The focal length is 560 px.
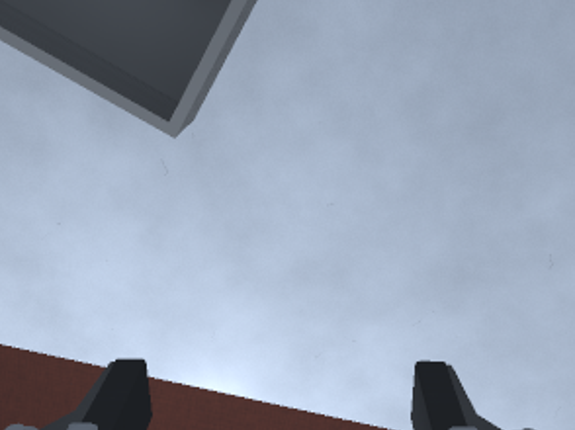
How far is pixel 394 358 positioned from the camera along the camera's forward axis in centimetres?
29.4

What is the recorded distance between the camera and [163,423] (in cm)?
112.5

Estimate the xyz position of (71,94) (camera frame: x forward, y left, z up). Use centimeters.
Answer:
(25.3, 9.6, 5.4)

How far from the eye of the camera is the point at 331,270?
277 mm

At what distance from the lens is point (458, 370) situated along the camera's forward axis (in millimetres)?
294

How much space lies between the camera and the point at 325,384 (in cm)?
30.4

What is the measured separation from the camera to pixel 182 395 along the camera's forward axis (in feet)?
3.595

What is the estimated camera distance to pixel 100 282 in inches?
11.38

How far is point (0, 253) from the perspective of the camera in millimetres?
287

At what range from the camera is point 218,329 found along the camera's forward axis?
295 millimetres
